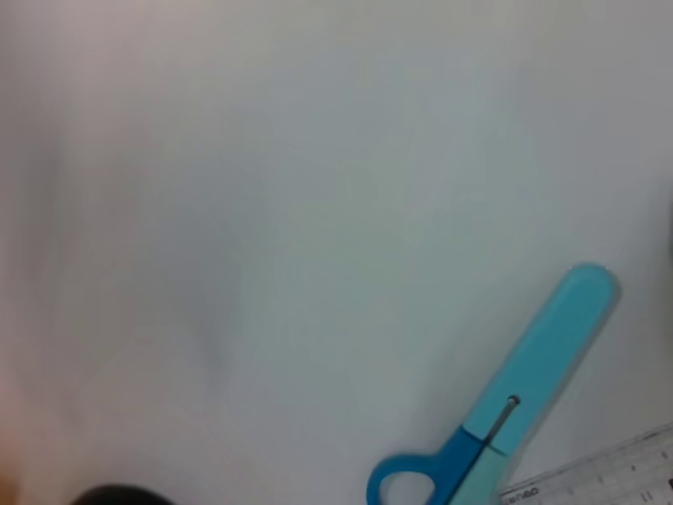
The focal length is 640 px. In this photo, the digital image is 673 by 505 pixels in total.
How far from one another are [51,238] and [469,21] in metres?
0.18

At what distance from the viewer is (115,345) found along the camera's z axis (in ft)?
0.85

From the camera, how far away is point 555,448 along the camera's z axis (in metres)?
0.22

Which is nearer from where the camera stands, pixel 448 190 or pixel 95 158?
pixel 448 190

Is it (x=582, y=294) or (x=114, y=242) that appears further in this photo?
(x=114, y=242)

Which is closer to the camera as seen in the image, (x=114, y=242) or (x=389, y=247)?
(x=389, y=247)

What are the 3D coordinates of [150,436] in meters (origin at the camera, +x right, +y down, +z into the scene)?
(-0.074, 0.075, 0.267)

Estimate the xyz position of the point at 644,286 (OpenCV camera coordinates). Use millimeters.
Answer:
(97, 10, 198)

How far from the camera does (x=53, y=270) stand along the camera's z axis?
0.854 ft

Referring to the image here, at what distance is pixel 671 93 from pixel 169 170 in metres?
0.16

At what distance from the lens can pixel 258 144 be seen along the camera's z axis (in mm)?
223

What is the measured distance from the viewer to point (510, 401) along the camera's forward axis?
0.21 metres

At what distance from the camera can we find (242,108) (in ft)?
0.73

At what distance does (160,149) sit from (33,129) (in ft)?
0.18

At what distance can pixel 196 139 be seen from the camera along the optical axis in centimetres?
22.9

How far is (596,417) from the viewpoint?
212 mm

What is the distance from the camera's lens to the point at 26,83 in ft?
0.80

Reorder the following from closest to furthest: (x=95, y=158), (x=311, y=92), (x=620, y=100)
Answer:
(x=620, y=100), (x=311, y=92), (x=95, y=158)

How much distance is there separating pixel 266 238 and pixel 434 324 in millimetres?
67

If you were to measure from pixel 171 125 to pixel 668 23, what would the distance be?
16.0 cm

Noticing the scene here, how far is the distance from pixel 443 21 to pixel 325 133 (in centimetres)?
5.0

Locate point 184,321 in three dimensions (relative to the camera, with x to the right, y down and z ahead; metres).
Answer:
(-0.056, 0.026, 0.249)

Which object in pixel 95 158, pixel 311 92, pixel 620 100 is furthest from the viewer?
pixel 95 158
